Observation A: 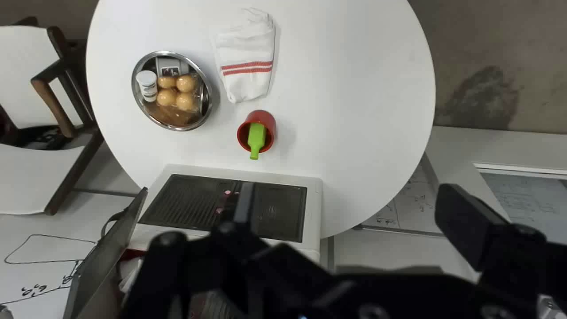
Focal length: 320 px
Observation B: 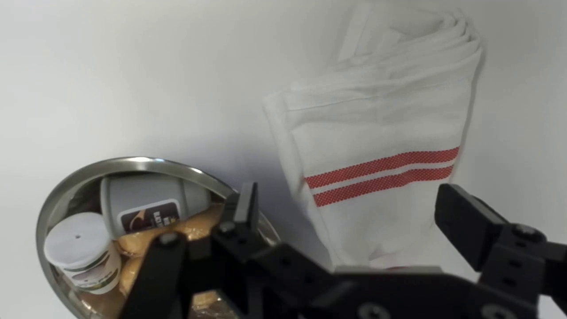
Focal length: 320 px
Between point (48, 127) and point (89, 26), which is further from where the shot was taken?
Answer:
point (48, 127)
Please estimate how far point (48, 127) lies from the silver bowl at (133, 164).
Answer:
11.4 cm
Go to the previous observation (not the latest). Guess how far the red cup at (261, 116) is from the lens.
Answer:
78.7 cm
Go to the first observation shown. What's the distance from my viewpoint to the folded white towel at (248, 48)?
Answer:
73.0 cm
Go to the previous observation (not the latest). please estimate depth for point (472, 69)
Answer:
140.5 cm
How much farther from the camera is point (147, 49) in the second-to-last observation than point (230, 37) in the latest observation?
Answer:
55.3 cm
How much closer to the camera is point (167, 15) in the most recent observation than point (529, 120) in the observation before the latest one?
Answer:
127.9 cm
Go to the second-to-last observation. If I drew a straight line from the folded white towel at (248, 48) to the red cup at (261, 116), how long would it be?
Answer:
15.6 cm
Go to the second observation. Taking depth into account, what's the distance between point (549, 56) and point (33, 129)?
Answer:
39.7 cm
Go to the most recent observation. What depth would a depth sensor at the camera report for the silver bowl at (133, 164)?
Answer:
21.9 cm
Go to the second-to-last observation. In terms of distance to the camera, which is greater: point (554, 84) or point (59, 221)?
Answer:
point (554, 84)
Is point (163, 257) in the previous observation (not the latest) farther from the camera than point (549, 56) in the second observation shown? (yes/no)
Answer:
no
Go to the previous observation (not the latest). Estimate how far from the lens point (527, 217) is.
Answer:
119.3 cm
